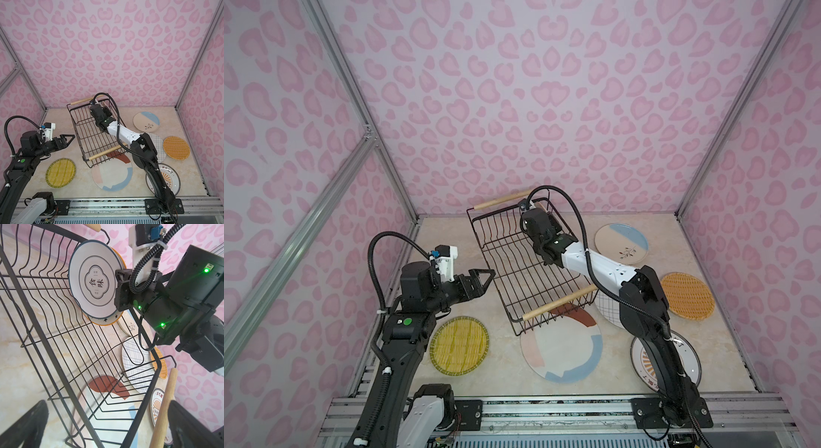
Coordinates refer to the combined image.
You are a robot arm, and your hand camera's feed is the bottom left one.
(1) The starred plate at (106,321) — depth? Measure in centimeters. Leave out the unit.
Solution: 40.4
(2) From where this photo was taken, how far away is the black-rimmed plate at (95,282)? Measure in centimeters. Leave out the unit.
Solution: 38.0
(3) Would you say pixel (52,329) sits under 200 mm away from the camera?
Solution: no
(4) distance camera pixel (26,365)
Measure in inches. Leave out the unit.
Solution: 10.7
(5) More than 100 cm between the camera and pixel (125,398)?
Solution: no
